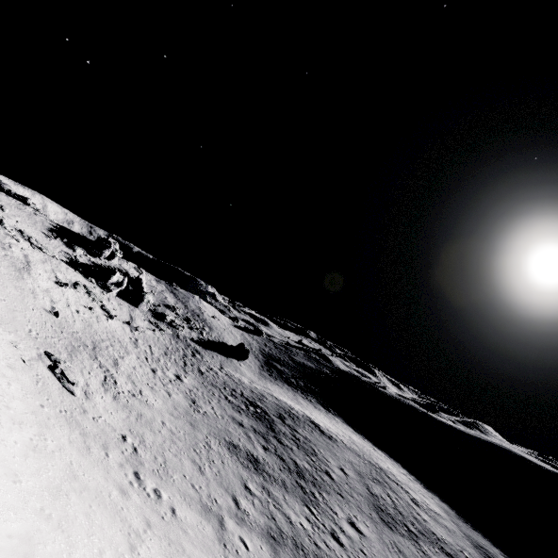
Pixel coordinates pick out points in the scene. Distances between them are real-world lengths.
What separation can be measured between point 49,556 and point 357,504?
23599 mm

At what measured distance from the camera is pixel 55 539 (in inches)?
276

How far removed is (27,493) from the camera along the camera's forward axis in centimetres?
771

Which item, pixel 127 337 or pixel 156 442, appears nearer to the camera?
pixel 156 442

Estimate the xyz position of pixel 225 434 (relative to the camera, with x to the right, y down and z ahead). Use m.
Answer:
(-4.32, 12.61, 23.90)

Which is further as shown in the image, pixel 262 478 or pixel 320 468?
pixel 320 468

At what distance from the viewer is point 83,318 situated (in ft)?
90.7

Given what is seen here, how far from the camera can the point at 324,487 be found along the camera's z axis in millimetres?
23490

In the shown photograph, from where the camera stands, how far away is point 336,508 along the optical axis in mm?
21476

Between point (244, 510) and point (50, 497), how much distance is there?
440 inches

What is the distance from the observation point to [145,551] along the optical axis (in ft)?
30.1

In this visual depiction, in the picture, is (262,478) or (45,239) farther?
(45,239)

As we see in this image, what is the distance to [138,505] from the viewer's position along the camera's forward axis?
37.2 feet

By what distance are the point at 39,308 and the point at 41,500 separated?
1888 centimetres

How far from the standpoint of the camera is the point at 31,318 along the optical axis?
20.0 m

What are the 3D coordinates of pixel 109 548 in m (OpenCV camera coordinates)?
(-4.72, 7.54, 8.14)

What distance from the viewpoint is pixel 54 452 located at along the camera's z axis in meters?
10.4

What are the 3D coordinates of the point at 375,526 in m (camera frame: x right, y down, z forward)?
(7.08, 18.29, 21.71)

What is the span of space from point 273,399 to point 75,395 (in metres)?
28.6

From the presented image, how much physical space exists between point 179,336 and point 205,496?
31009 mm

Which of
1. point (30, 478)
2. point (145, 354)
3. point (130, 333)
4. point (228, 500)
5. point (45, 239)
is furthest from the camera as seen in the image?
point (45, 239)

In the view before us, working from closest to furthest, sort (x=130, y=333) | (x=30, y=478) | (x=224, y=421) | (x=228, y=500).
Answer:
(x=30, y=478)
(x=228, y=500)
(x=224, y=421)
(x=130, y=333)

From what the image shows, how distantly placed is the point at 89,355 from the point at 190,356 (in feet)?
62.3
